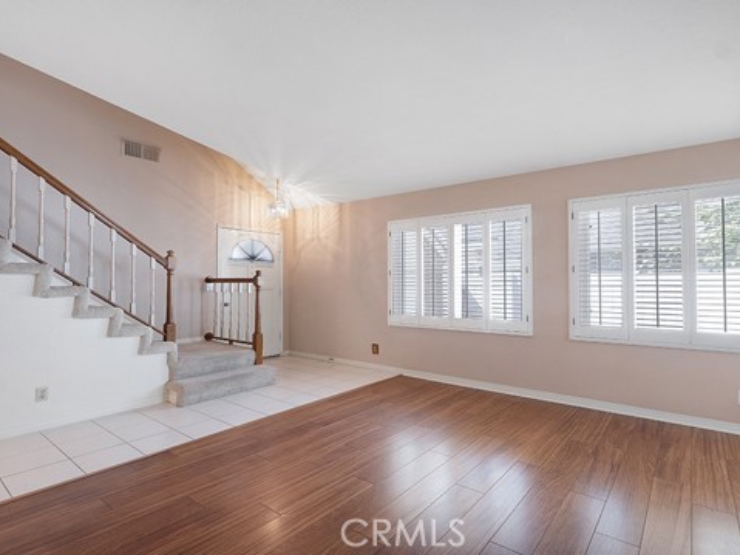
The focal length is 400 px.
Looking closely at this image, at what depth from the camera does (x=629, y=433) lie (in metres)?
3.36

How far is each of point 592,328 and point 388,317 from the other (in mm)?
2520

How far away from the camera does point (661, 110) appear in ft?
10.4

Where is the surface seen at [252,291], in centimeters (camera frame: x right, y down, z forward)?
(-184, 22, 617)

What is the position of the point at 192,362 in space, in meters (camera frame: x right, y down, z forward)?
(-1.91, 0.91, 4.24)

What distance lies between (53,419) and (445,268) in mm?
4248

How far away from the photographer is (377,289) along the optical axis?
5.76 m

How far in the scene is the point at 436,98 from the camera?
10.9 feet

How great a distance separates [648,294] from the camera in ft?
12.4

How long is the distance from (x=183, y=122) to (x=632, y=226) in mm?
4745

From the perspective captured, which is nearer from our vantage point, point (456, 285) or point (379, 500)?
point (379, 500)

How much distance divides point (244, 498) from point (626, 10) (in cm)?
351

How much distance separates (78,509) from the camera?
214 cm

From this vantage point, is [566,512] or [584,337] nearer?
[566,512]

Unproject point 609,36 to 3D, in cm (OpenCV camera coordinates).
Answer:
(145, -146, 247)

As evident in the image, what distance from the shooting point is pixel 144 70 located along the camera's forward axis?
11.4 ft

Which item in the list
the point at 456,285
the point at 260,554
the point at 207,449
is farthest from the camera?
the point at 456,285

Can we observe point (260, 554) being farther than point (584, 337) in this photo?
No

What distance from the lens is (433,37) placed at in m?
2.62

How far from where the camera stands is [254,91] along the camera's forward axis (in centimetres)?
356

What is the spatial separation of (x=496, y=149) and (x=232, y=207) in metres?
3.89

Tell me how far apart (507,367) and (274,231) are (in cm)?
415

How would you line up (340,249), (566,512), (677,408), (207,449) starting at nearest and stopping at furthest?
(566,512)
(207,449)
(677,408)
(340,249)
